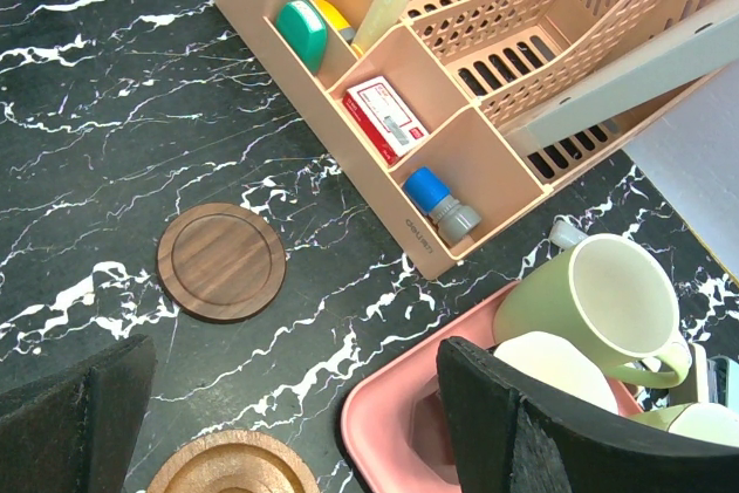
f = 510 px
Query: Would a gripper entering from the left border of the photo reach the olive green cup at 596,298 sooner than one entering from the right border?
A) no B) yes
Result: A)
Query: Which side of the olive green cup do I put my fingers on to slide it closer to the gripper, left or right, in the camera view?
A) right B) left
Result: A)
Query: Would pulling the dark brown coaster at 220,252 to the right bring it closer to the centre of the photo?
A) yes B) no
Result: A)
